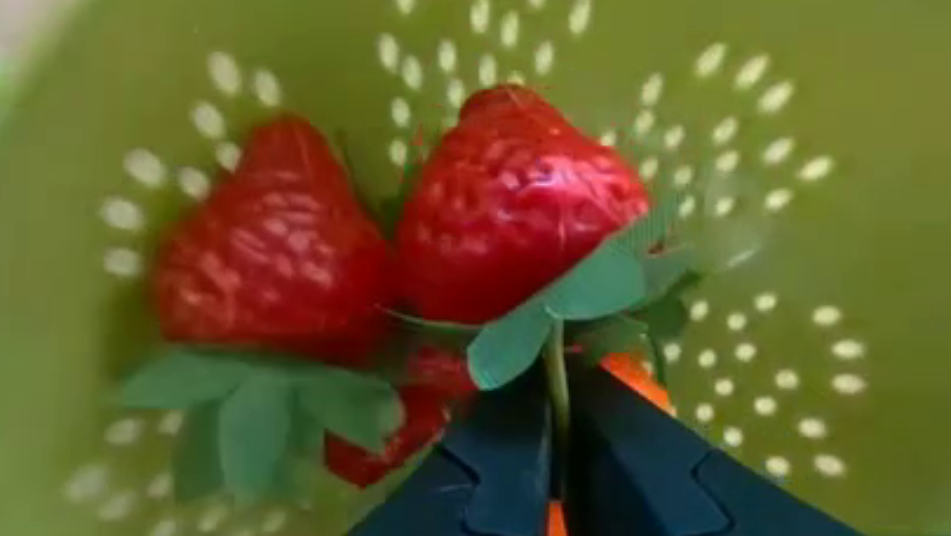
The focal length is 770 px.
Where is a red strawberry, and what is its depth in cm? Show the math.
Location: (275, 259)
Endpoints: (185, 221), (389, 250)
Apparent span = √((389 - 185)² + (250 - 221)²) = 206 px
Actual span ≈ 2.8 cm
Depth = focal length × actual span / apparent span = 770 × 2.8 / 206 = 10.5 cm
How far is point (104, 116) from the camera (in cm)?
7.8
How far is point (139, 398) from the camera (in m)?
0.10
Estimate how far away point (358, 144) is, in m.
0.12
